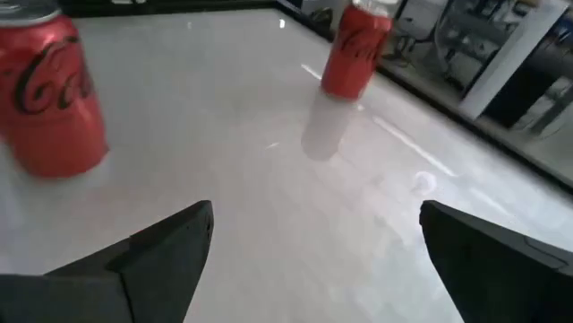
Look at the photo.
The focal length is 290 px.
Measured from the camera, the closer of the spot at column 194, row 81 and the spot at column 233, row 16 is the spot at column 194, row 81.
Measured from the camera, the closer of the spot at column 209, row 103 and the spot at column 515, row 57 is the spot at column 209, row 103.
Measured from the camera, the closer of the spot at column 470, row 190 and the spot at column 34, row 63 is the spot at column 34, row 63.
